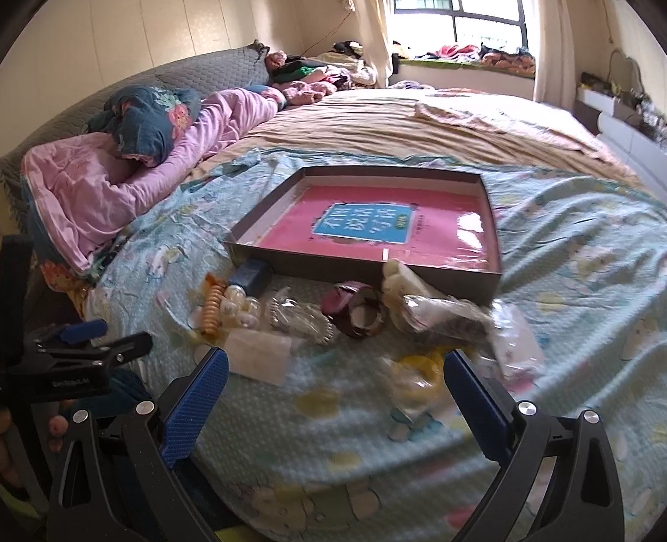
<question>Answer this for the image: the surface at (304, 442) closer to the camera than the surface at (384, 476)? (yes/no)</question>
<answer>No</answer>
<question>Which of the surface at (508, 328) and the surface at (291, 97) is at the greater distance from the camera?</question>
<answer>I'd go with the surface at (291, 97).</answer>
<question>Please tell me the depth of the surface at (170, 163) as seen from the camera.</question>
<answer>About 61.5 centimeters.</answer>
